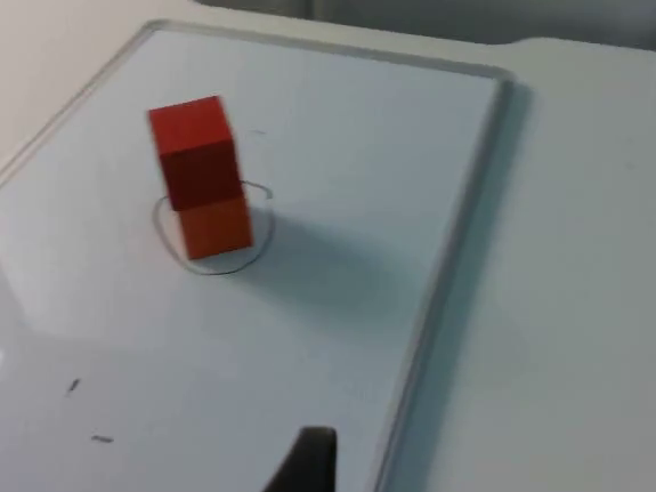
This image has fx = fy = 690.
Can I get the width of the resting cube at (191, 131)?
It measures about 4.7 centimeters.
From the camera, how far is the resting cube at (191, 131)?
45.1 centimeters, roughly.
